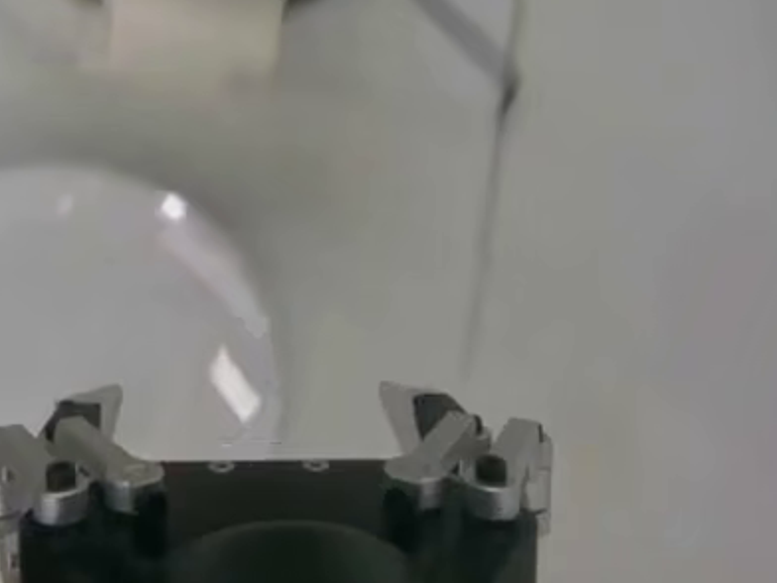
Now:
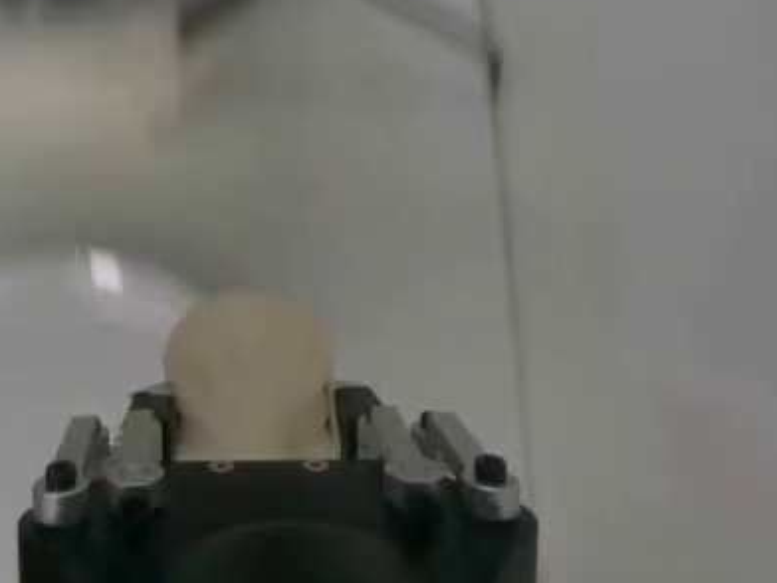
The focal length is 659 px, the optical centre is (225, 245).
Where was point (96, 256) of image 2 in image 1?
[133, 178]
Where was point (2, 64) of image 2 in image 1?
[139, 0]
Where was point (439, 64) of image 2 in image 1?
[463, 79]
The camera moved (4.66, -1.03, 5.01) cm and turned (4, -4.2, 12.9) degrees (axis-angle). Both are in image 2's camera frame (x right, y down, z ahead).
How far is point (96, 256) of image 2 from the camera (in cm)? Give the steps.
In image 1: (133, 178)
Lens distortion: small
Without the rotation = (133, 178) rotated by (-4, 4.2, -12.9) degrees = (174, 241)
Disparity in x = 174 - 96 = 78 px
Pixels from centre = 174 - 225 = -51 px
Depth = (focal length × move right - pixels from centre × move ahead) / disparity = (659 × 4.66 - (-51) × 5.01) / 78 = (3070.94 - (-255.51)) / 78 = 3326.45 / 78 = 42.6 cm
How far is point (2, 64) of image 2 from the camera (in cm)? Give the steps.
In image 1: (139, 0)
Lens distortion: small
Without the rotation = (139, 0) rotated by (-4, 4.2, -12.9) degrees = (143, 72)
Disparity in x = 143 - 2 = 141 px
Pixels from centre = 143 - 225 = -82 px
Depth = (focal length × move right - pixels from centre × move ahead) / disparity = (659 × 4.66 - (-82) × 5.01) / 141 = (3070.94 - (-410.82)) / 141 = 3481.76 / 141 = 24.7 cm
